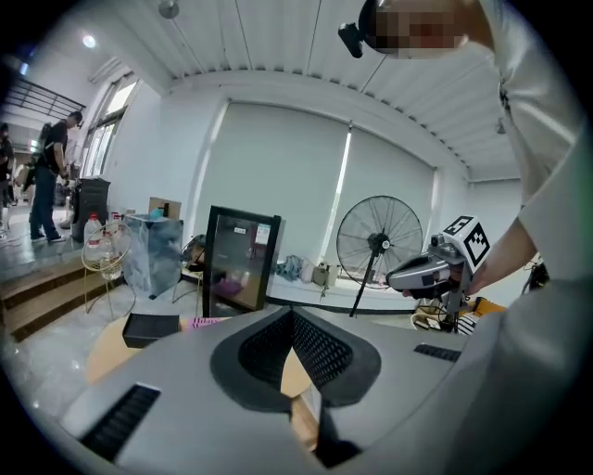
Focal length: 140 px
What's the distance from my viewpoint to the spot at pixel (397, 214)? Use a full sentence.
In this image, the depth of the spot at pixel (397, 214) is roughly 102.0 centimetres.
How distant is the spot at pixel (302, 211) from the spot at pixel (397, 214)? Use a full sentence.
From the spot at pixel (397, 214) to the spot at pixel (302, 211) it is 104.4 centimetres.
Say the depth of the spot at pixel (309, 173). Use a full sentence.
Looking through the camera, the spot at pixel (309, 173) is about 164.1 centimetres away.
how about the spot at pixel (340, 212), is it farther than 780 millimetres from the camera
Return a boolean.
True
